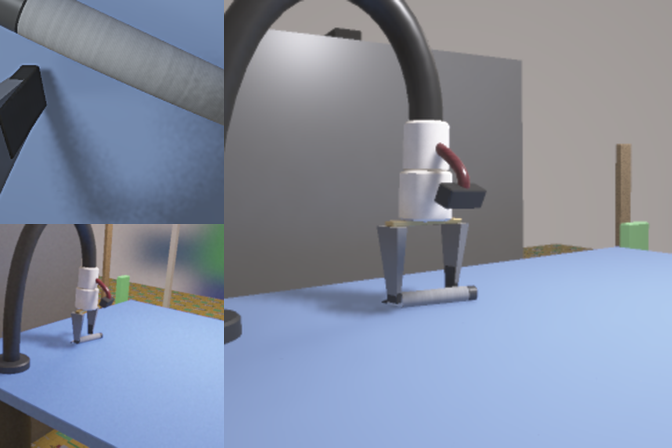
How far from the camera would you say the spot at column 156, row 2 is? I need it in centimeters. Tell me briefly.

11.9cm or so.

Which one is less deep in the scene, the spot at column 77, row 135 or the marker at column 130, row 55? Tell me briefly.

Pretty sure it's the marker at column 130, row 55.

Find out if the spot at column 151, row 204 is farther than 10cm from the camera
True or false?

true

Give me the direct distance from the spot at column 145, row 146 to the marker at column 130, row 55. I need it in centimeters. Tell me briefly.

5.3cm

Find the distance between the spot at column 145, row 146 and the camera. I need it in centimeters. Tell me briefly.

Depth: 15.4cm.

